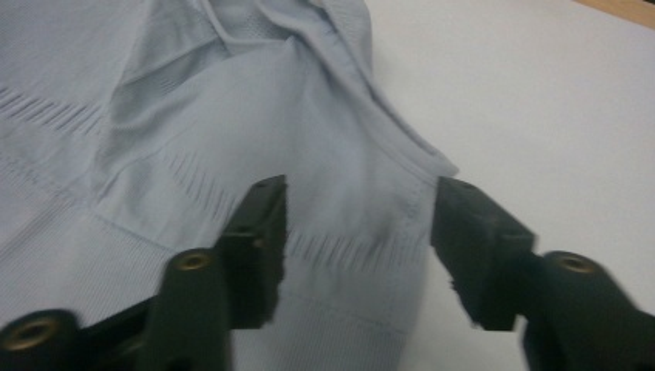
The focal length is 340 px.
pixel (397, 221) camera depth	18.6 centimetres
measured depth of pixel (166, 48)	23.0 centimetres
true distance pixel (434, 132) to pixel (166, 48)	19.2 centimetres
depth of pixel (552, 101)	24.8 centimetres
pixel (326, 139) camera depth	20.8 centimetres
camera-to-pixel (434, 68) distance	25.7 centimetres
